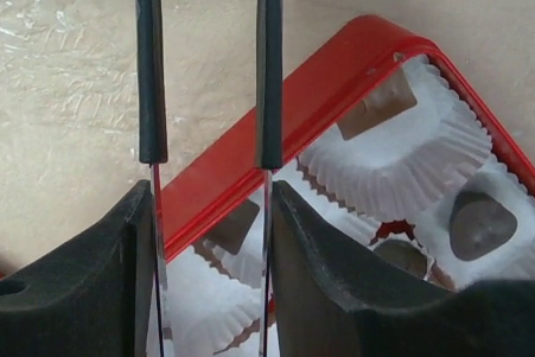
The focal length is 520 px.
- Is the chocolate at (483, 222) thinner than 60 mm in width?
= Yes
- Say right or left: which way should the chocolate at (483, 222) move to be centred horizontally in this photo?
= left
